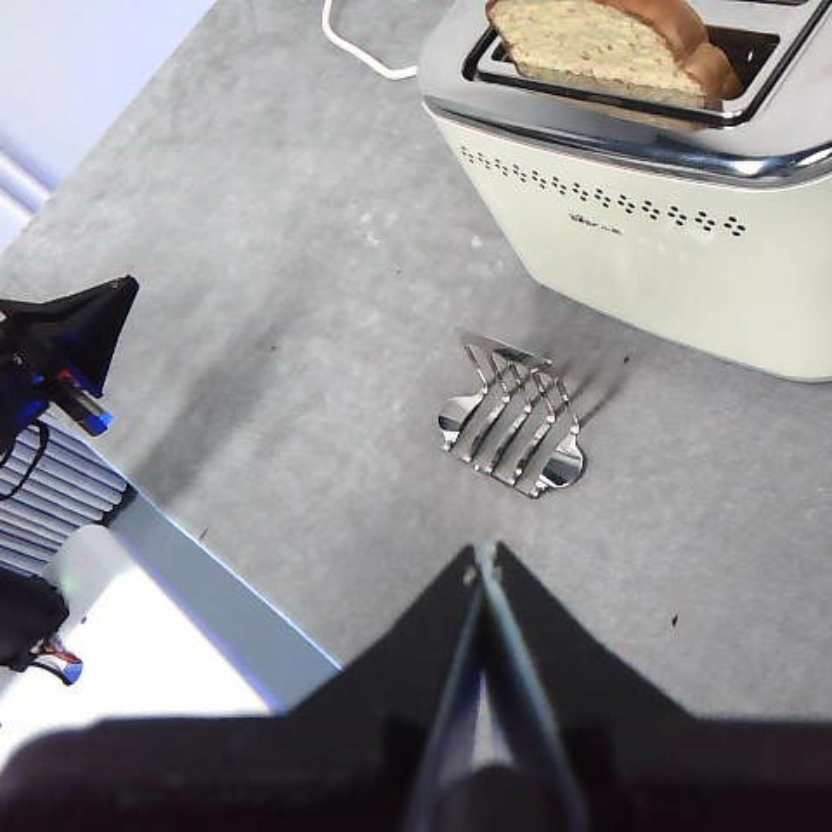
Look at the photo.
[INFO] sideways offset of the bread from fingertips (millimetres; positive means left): -65
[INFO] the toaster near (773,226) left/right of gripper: right
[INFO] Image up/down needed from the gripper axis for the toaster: up
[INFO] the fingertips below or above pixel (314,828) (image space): above
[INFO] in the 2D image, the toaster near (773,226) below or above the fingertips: above
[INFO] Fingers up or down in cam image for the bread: up
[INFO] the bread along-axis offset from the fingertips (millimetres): 237
